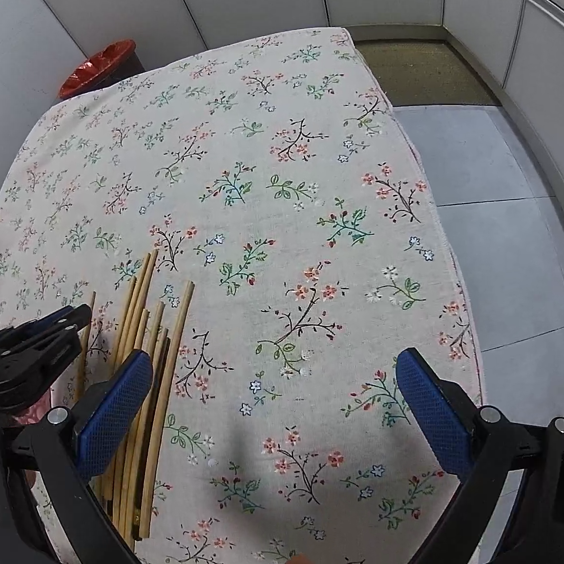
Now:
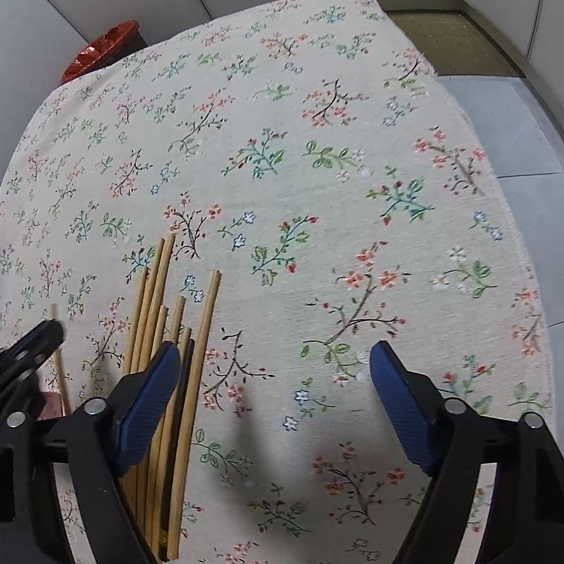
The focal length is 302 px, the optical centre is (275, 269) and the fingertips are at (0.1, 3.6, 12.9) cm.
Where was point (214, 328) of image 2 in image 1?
[187, 329]
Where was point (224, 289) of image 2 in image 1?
[196, 297]
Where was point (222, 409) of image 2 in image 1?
[190, 397]
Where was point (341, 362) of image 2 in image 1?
[287, 358]
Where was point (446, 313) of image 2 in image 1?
[378, 321]
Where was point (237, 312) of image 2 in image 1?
[206, 316]
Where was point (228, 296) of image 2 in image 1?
[199, 303]
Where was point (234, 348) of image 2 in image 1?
[202, 345]
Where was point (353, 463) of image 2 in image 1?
[298, 445]
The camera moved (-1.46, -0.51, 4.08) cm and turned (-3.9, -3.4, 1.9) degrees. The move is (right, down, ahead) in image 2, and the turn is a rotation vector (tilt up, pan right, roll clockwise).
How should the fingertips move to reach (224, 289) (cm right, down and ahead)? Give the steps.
Match in image 1: (196, 297)
Lens distortion: too large to triangulate
Depth ≈ 19.5 cm
Right of the camera = (x − centre x) × depth ÷ focal length = (224 − 275) × 19.5 ÷ 302 = -3.3 cm
Down from the camera = (y − centre y) × depth ÷ focal length = (289 − 269) × 19.5 ÷ 302 = 1.3 cm
From the fingertips = (right, down, depth) − fingertips = (-3.3, 1.3, 19.5) − (0.1, 3.6, 12.9) = (-3.4, -2.3, 6.6) cm
Would closing now pinch that exact spot? no
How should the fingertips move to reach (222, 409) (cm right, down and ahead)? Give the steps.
Match in image 1: (190, 397)
Lens distortion: large, but it has little effect on this depth
Corrected for the turn = (190, 397) rotated by (3.9, 3.4, -1.9) degrees = (215, 374)
Parallax in y = 374 − 409 = -35 px
Pixels from centre = 374 − 269 = 105 px
Depth = (focal length × move down − pixels from centre × move ahead) ÷ parallax = (302 × (-0.51) − 105 × 4.08) ÷ (-35) = (-154.02 − 428.4) ÷ (-35) = -582.42 ÷ (-35) = 16.6 cm
Right of the camera ≈ -3.2 cm
Down from the camera ≈ 8.5 cm
From the fingertips = (right, down, depth) − fingertips = (-3.2, 8.5, 16.6) − (0.1, 3.6, 12.9) = (-3.3, 4.9, 3.7) cm
Would closing now pinch that exact spot? no
